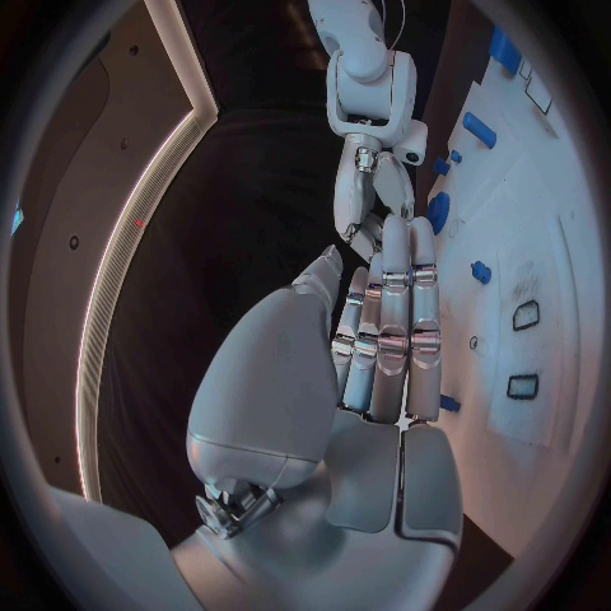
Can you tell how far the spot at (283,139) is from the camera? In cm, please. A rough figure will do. ~74 cm.
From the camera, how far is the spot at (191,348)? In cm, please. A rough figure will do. ~62 cm.
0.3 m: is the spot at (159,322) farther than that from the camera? Yes.
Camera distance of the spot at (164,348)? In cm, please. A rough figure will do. ~64 cm.
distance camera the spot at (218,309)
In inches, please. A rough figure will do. ~25 in.
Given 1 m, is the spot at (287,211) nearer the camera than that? Yes.
